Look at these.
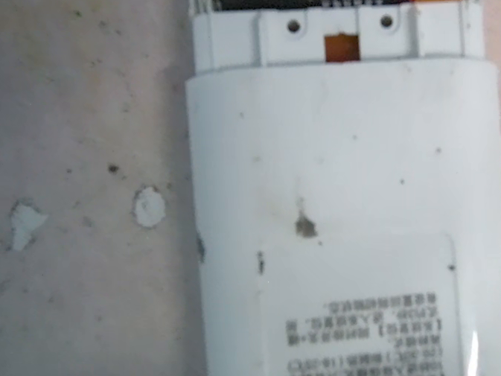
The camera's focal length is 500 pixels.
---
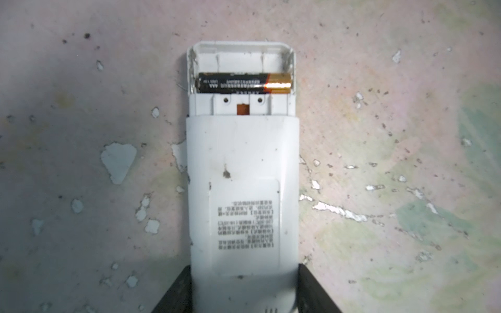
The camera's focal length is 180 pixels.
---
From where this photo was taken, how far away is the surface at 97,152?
94mm
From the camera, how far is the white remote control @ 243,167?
80mm
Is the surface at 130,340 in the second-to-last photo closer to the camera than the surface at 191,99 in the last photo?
No
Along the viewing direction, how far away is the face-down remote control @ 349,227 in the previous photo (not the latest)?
80mm
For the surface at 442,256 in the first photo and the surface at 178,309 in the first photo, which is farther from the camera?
The surface at 178,309 in the first photo
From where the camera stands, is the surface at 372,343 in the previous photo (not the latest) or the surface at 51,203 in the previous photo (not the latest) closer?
The surface at 372,343 in the previous photo (not the latest)
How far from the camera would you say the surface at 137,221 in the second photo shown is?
97mm
